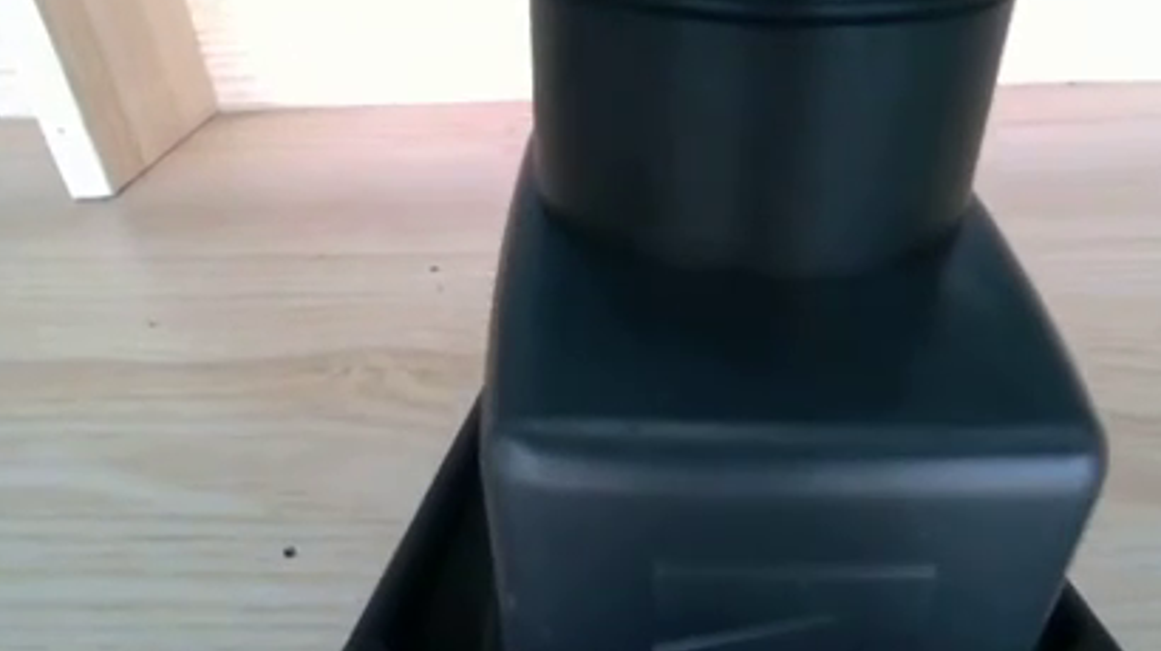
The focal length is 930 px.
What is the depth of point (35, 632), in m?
0.19
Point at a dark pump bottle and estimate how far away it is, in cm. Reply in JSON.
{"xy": [794, 445], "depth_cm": 5.5}
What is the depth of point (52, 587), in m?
0.20
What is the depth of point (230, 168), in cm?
38.6
